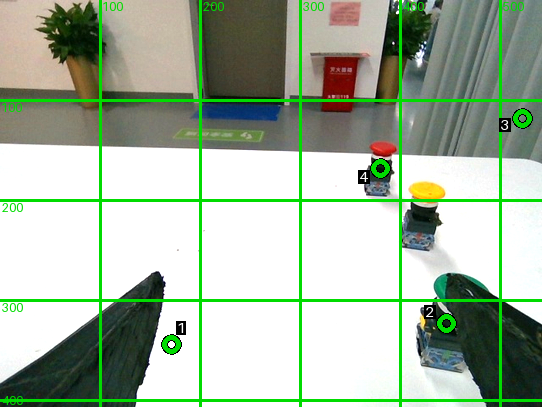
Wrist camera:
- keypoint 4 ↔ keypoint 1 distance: 0.36 m
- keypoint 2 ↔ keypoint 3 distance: 1.02 m
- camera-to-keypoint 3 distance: 0.98 m
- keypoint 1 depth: 0.28 m
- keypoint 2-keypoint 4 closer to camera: keypoint 2
